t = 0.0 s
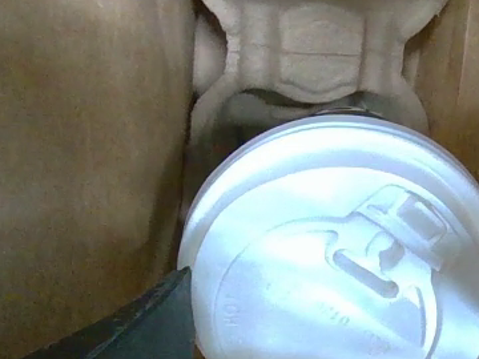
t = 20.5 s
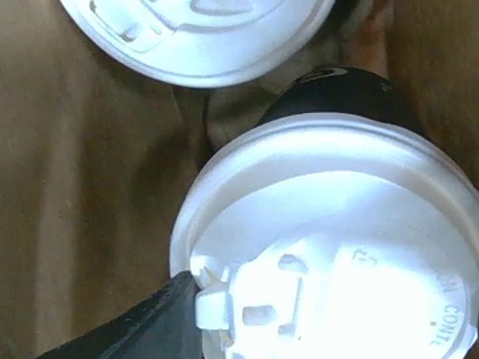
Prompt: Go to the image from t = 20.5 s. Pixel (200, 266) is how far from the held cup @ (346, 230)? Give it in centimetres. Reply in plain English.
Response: Looks like 3.4 cm.

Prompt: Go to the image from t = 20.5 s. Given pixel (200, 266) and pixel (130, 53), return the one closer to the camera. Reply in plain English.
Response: It looks like pixel (200, 266) is nearer.

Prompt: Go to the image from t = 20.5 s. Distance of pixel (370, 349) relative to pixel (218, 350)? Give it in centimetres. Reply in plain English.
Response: Looks like 3.7 cm.

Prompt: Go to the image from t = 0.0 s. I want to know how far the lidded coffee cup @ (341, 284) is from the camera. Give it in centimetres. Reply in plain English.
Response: The camera is 14.1 cm from the lidded coffee cup @ (341, 284).

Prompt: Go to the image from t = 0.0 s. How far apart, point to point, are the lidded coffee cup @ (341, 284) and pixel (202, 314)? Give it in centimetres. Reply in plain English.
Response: The distance is about 3.7 cm.

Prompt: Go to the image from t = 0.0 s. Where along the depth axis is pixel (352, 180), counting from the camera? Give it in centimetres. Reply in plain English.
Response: The depth is 12.9 cm.

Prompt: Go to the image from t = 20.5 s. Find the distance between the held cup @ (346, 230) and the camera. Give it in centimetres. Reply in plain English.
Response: Estimated at 12.6 cm.

